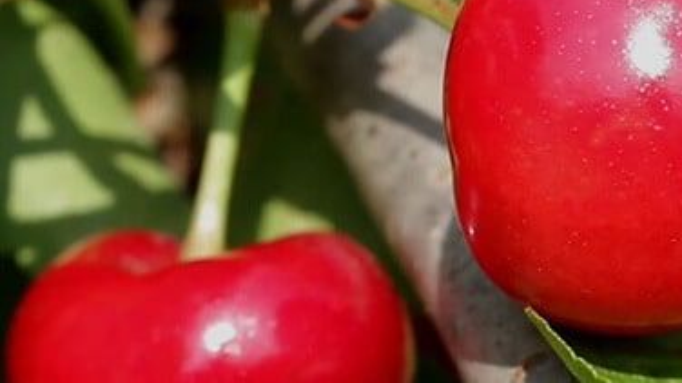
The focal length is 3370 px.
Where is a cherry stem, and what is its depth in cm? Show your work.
Location: (224, 135)
Opposite edges: (200, 258), (249, 8)
Apparent size = sqrt((249 - 200)^2 + (258 - 8)^2) = 255 px
Real size ≈ 1.5 cm
Distance = focal length * real size / apparent size = 3370 * 1.5 / 255 = 19.8 cm
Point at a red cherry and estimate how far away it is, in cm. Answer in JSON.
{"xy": [632, 102], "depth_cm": 17.3}
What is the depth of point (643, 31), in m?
0.17
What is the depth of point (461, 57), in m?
0.18
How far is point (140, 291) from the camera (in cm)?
18.8
